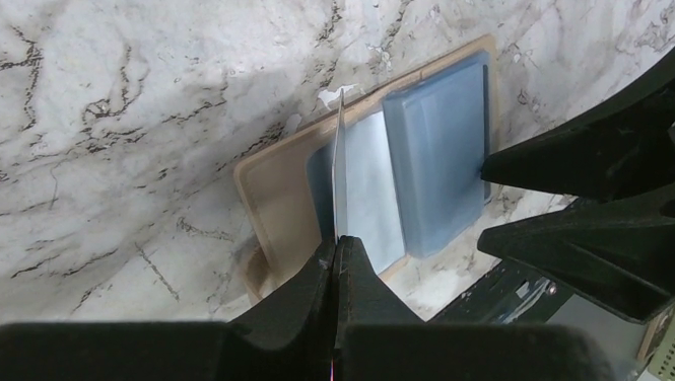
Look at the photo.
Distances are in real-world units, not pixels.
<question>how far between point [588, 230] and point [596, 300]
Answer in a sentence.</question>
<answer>Point [588, 230] and point [596, 300] are 3.8 centimetres apart.</answer>
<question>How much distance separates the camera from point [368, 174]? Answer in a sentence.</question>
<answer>Measured from the camera, point [368, 174] is 21.1 centimetres away.</answer>
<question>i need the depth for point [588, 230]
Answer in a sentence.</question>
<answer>Judging by eye, point [588, 230] is 18.1 centimetres from the camera.</answer>
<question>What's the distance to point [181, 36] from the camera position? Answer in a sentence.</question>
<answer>Point [181, 36] is at a depth of 14.6 centimetres.</answer>
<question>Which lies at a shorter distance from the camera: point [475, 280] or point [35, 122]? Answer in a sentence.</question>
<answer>Of point [475, 280] and point [35, 122], the shallower in depth is point [35, 122].</answer>
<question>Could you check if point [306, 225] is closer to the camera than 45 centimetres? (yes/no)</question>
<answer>yes</answer>
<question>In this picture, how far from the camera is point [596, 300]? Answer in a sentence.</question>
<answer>From where the picture was taken, point [596, 300] is about 19.5 centimetres away.</answer>
